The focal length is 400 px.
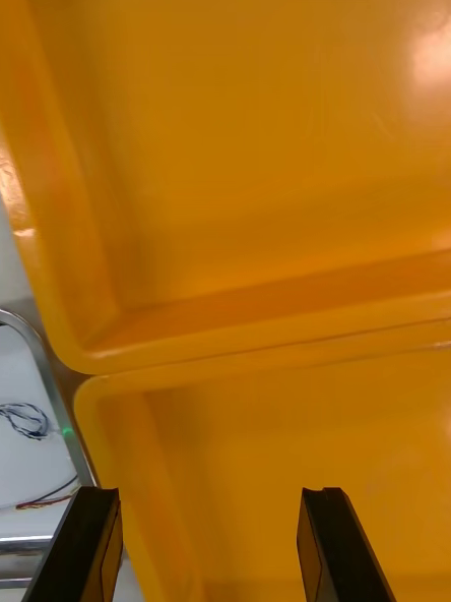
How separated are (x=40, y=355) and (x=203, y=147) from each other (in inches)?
7.14

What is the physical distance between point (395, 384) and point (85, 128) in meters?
0.276

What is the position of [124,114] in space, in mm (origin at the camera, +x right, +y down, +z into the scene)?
(-65, -121, 257)

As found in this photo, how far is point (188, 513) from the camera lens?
1.115 feet

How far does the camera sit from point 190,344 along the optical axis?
22.6 cm

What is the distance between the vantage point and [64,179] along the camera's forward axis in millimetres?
253

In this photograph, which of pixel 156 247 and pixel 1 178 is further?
pixel 156 247

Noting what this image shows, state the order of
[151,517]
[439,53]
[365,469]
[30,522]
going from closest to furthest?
[439,53]
[151,517]
[365,469]
[30,522]

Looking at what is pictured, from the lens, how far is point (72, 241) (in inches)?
9.77

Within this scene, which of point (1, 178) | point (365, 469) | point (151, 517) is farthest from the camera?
point (365, 469)

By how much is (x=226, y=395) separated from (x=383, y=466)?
0.434 ft

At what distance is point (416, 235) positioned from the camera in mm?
259

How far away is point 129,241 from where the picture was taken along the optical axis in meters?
0.280

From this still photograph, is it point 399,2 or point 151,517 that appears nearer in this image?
point 399,2

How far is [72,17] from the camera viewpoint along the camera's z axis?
0.801 ft

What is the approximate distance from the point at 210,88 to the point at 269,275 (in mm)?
123

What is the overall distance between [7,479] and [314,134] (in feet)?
1.242

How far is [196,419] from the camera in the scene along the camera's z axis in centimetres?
31.4

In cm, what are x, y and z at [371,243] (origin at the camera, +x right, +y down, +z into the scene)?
(9.4, -3.7, 26.3)

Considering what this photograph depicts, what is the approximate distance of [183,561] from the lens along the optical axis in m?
0.335

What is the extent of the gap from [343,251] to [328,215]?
26 mm

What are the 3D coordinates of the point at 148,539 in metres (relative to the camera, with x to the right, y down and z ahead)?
(-0.054, 0.168, 0.278)

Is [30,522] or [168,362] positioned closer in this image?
[168,362]
